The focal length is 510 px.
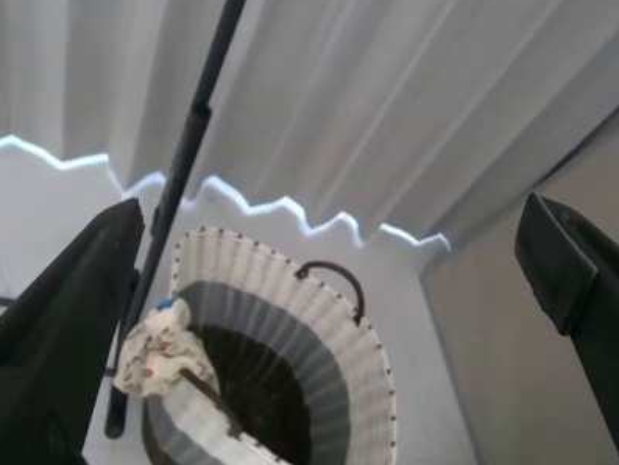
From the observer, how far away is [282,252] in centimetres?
157.5

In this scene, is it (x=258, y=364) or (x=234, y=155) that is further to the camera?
(x=234, y=155)

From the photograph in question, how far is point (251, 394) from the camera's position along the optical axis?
1.166 meters

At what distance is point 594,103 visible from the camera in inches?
53.92

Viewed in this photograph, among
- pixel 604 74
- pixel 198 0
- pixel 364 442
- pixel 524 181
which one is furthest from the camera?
pixel 524 181

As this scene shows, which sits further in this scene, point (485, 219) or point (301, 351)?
point (485, 219)

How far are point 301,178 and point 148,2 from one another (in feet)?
2.238

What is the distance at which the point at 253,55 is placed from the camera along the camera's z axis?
1.182m

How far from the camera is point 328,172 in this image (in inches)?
60.25

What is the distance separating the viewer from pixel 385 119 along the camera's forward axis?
137.6 cm

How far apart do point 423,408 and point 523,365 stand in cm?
29.5

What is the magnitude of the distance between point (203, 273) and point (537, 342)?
0.878 metres

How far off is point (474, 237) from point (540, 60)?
0.556m

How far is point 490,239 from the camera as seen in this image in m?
1.531

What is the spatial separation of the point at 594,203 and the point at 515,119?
0.306 m

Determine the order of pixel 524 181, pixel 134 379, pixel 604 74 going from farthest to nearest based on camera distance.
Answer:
pixel 524 181
pixel 604 74
pixel 134 379

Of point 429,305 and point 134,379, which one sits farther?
point 429,305

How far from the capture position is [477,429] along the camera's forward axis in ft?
4.646

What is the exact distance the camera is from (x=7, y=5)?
107.2cm

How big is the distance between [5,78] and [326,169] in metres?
0.882

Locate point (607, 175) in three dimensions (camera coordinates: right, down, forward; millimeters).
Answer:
(727, -140, 1263)

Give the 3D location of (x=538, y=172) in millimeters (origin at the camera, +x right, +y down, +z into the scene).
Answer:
(680, -180, 1536)

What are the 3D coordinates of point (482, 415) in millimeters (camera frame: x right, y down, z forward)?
(471, 501, 1415)
